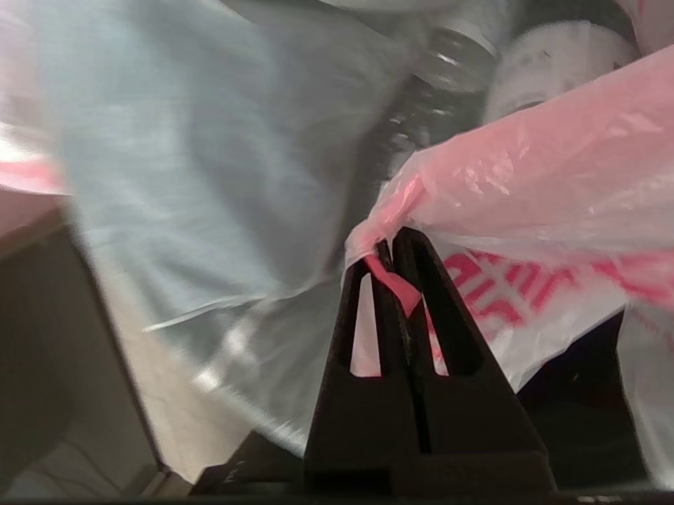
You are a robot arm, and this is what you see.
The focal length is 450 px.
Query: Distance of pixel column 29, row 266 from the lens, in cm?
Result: about 66.0 centimetres
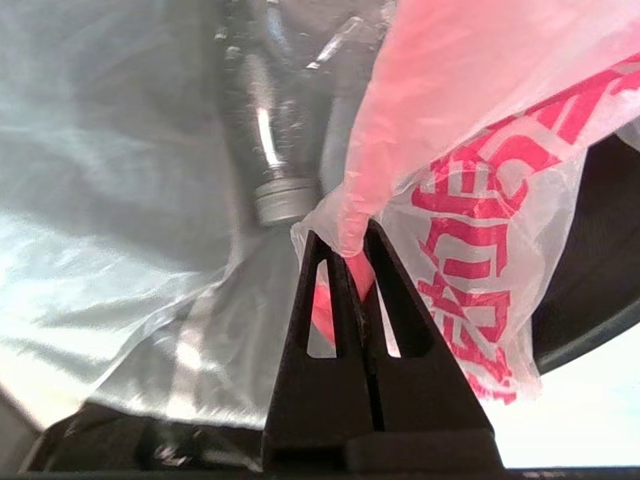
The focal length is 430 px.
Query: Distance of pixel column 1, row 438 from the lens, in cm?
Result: about 87.8 centimetres
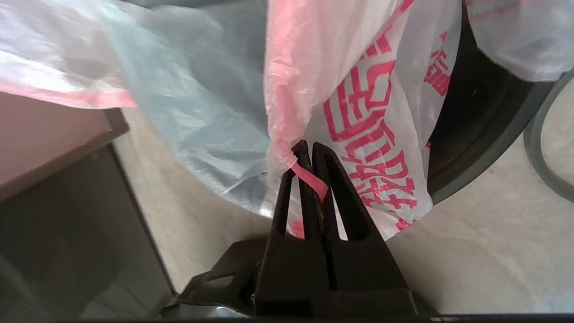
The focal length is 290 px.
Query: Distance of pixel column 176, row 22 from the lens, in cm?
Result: about 18.2 centimetres
